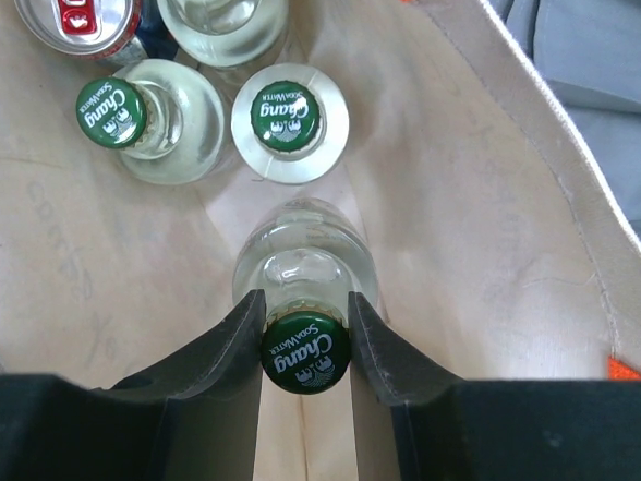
Input: Which sits further from the lens, the green cap located at 304,353 or the red-topped can located at 79,12? Answer in a sentence.
Output: As for the red-topped can located at 79,12 and the green cap located at 304,353, the farther away is the red-topped can.
Input: How far is the canvas bag located at 466,230 from me, looking through this camera? Answer in a sentence.
Output: By my estimate, the canvas bag located at 466,230 is 20.3 cm from the camera.
Input: What depth would a depth sensor at the camera report for point 351,147? Tell me briefly.
Output: The range from the camera to point 351,147 is 31.6 cm.
Input: distance from the green cap located at 304,353 to the red-topped can located at 79,12? Answer in a sentence.
Output: As the crow flies, the green cap located at 304,353 to the red-topped can located at 79,12 is 19.1 cm.
Input: How far away from the viewer does point 275,238 sit? Answer in a sentence.
Output: From the viewpoint of this photo, point 275,238 is 16.8 cm away.
